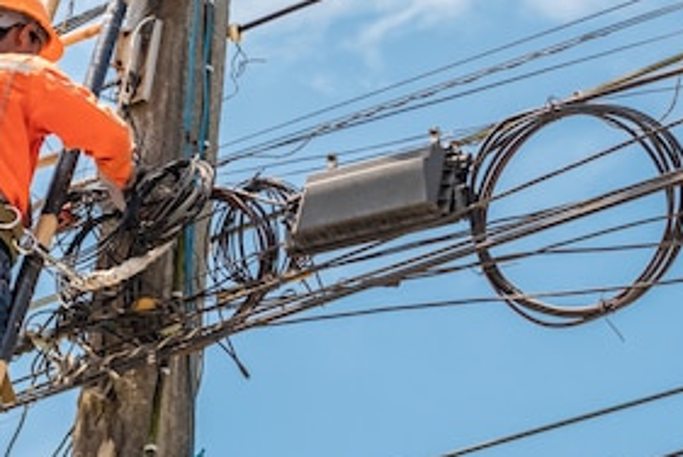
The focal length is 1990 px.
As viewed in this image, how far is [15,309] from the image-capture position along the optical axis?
21.1 feet

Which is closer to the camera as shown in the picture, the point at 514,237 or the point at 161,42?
the point at 514,237

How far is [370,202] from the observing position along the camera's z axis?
6.71 metres

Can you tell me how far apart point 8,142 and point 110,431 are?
111 cm

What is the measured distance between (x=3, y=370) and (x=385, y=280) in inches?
51.7

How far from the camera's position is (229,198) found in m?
7.17

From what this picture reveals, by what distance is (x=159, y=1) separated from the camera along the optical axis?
7.76m

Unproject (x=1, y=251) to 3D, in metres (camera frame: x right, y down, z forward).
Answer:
(-1.09, 0.07, 6.39)

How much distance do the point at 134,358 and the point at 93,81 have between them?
0.99 m

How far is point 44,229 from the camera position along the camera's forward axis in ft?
21.8

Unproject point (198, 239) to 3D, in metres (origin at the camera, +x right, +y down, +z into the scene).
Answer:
(-0.52, 0.04, 7.20)

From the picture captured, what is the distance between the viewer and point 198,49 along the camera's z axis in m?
7.63

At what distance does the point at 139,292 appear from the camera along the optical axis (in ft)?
23.2

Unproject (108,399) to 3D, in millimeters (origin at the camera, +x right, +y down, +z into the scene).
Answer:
(-811, 595, 6959)

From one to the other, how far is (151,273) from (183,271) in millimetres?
115

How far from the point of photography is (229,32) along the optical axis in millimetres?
7930

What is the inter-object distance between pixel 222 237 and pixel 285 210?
26cm

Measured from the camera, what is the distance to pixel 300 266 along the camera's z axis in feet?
22.8

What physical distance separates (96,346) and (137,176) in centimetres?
62
